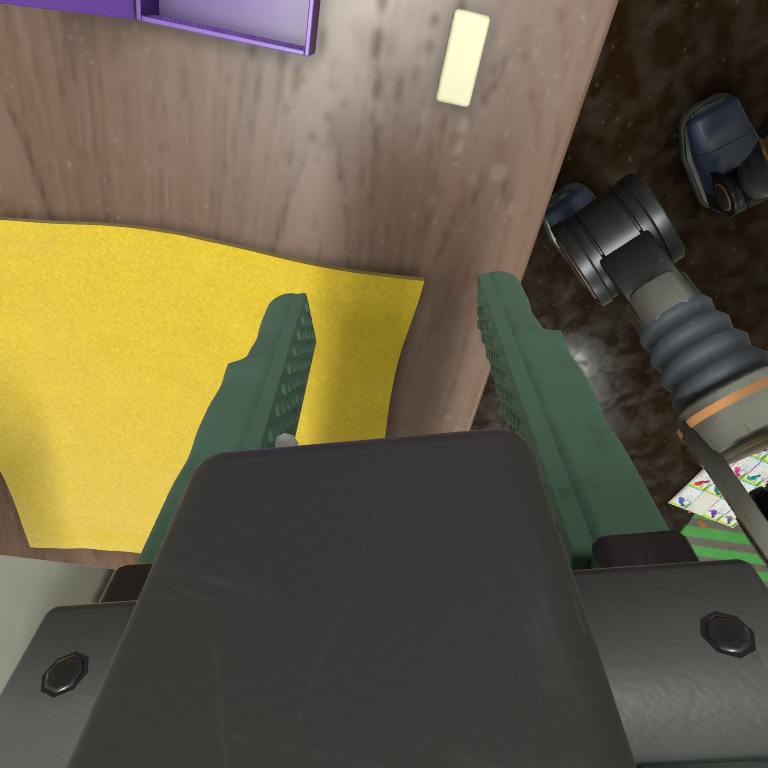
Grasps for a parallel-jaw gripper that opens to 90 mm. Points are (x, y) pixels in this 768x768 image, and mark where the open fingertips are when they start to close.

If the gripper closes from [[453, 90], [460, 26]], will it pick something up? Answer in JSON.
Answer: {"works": false, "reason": "too_narrow"}

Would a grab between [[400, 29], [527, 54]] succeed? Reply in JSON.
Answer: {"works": true}

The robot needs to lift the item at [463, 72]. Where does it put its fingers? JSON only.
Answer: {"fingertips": [[418, 50], [502, 67]]}

